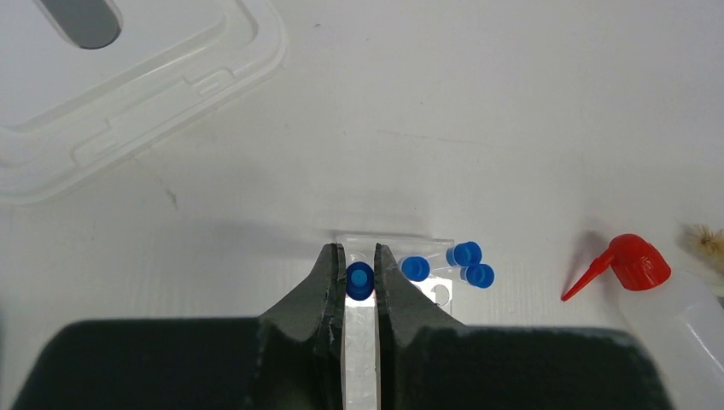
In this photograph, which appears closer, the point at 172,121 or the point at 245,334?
the point at 245,334

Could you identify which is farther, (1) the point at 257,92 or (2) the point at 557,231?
(2) the point at 557,231

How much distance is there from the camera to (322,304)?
0.086m

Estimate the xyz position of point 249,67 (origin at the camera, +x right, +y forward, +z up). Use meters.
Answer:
(-0.081, 0.254, 0.096)

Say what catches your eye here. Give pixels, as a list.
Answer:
- clear lid (129, 77)
- small blue-capped tube (359, 280)

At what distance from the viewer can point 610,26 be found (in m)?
0.355

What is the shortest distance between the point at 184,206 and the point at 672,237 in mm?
412

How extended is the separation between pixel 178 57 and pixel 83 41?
5.6cm

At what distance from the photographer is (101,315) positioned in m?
0.226

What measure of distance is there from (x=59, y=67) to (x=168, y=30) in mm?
69

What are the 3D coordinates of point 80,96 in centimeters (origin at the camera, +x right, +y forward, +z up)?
(-17.8, 22.7, 7.0)

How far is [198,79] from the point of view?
246 mm

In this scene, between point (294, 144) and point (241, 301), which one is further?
point (294, 144)

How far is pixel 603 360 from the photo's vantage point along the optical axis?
3.1 centimetres

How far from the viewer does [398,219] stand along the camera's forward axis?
0.913 feet

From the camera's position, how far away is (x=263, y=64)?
0.852 feet

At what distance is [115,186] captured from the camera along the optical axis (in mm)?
238

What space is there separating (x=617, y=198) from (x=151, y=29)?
392mm
